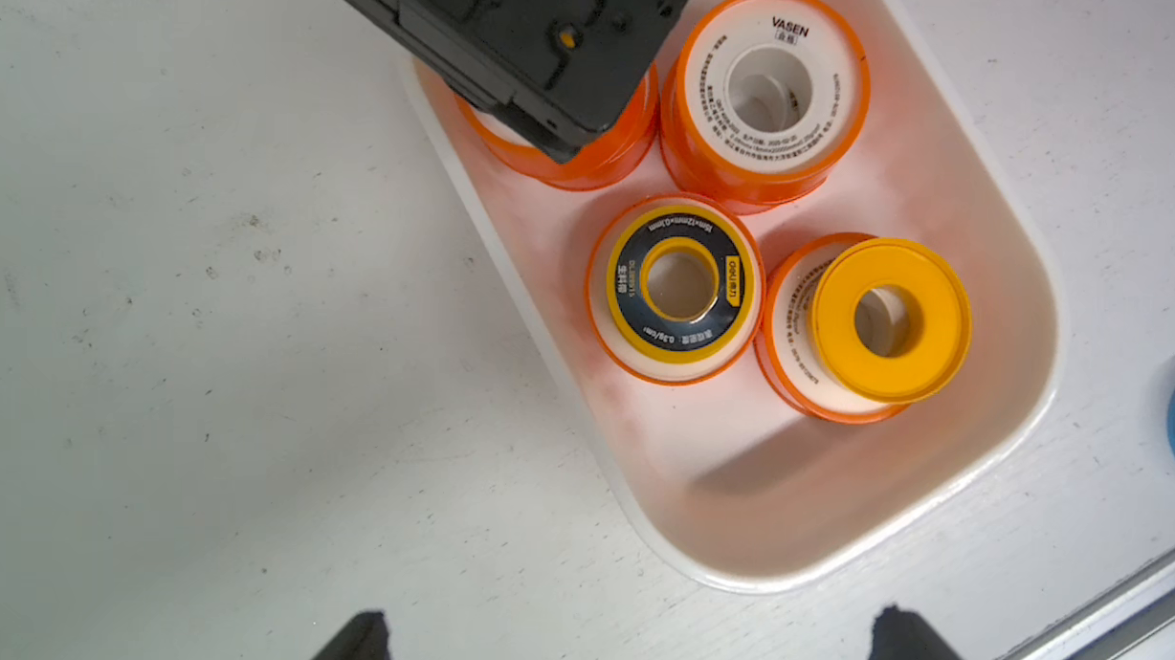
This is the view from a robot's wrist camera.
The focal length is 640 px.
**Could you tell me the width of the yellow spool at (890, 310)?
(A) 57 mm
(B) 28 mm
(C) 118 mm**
A

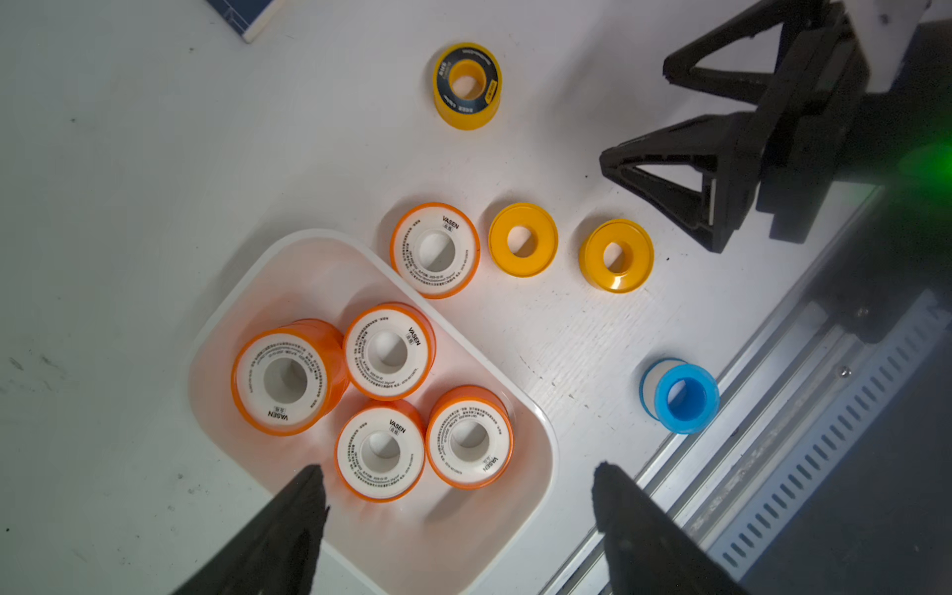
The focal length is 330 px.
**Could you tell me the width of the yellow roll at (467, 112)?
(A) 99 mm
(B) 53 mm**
B

